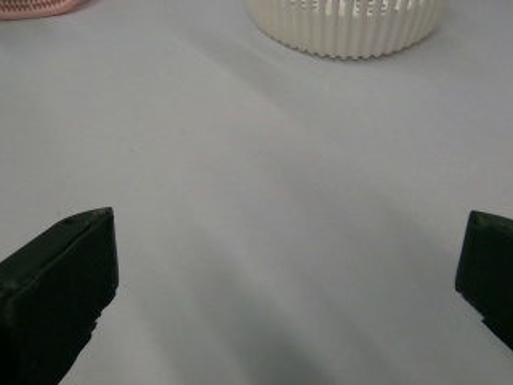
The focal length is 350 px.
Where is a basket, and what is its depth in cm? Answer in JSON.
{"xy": [348, 26], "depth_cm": 20.7}
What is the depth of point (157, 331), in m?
0.145
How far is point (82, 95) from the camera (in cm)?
24.4
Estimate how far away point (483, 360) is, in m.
0.125
